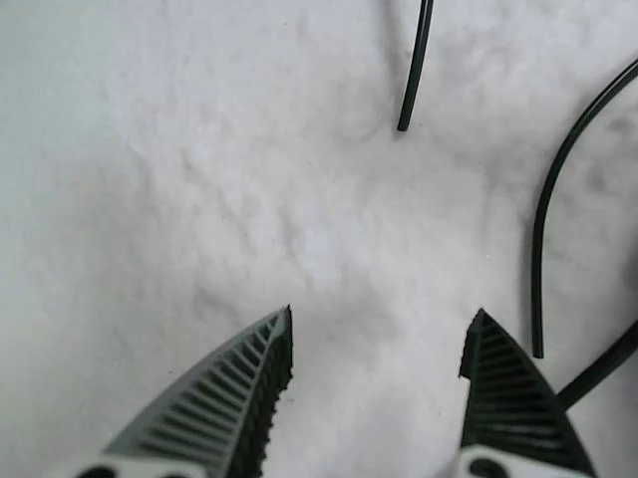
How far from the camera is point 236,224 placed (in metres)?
0.162

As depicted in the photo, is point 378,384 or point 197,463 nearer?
point 197,463

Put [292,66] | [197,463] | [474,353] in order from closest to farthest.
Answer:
[197,463]
[474,353]
[292,66]

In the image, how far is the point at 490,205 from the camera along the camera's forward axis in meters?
0.146

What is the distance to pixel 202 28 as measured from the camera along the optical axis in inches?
6.70

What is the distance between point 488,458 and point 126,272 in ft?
0.448

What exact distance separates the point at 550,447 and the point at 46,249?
175 millimetres

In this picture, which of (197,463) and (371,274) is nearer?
(197,463)

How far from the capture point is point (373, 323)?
15.0 centimetres

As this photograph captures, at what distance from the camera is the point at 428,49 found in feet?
0.504

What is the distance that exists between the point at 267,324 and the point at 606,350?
0.104 meters

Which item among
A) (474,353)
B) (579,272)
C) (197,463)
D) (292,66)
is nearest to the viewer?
(197,463)

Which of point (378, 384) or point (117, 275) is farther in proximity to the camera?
point (117, 275)

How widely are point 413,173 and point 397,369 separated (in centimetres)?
6.5

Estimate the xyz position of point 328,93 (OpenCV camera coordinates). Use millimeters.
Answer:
(7, -49, 159)

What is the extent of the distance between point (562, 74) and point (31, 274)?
202mm

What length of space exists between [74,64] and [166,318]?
4.22 inches

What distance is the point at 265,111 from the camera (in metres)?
0.163

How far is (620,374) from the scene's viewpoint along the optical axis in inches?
5.38

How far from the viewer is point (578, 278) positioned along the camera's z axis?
0.460 ft

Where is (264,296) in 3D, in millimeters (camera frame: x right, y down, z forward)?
(-15, 22, 157)

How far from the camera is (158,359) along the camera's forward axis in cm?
16.2

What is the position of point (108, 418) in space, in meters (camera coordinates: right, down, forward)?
(-0.072, 0.067, 0.164)
